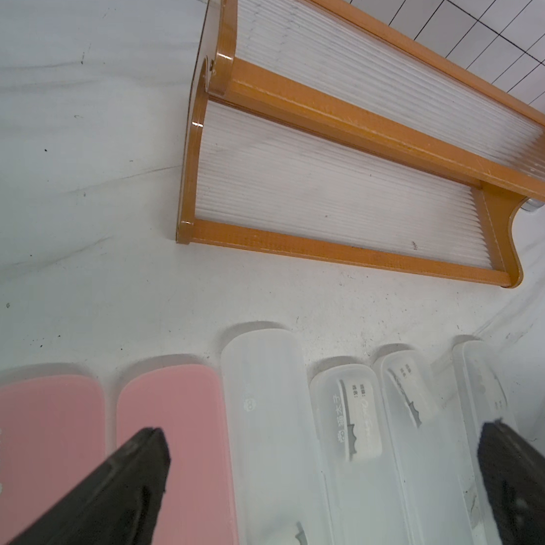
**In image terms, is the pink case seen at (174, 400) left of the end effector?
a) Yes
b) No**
a

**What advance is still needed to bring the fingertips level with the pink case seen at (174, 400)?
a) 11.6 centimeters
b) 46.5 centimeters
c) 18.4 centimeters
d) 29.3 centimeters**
a

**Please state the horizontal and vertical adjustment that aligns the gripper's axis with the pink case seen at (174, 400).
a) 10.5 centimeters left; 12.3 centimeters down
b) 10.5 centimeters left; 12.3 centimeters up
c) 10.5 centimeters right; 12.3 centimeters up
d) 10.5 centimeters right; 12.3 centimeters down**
a

